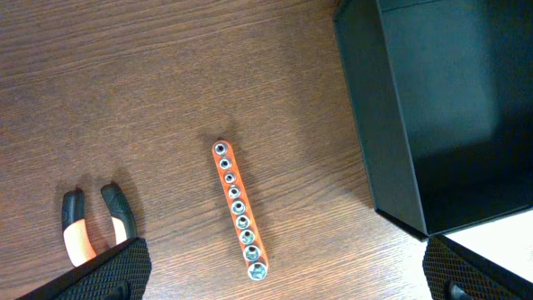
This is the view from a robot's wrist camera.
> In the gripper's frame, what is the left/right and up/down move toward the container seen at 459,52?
16.0 cm to the right; 3.3 cm up.
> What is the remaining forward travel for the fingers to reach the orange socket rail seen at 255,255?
10.7 cm.
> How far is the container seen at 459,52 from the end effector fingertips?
26.9 cm.
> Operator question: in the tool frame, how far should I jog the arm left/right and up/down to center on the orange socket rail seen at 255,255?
2.7 cm to the left; 11.4 cm down.
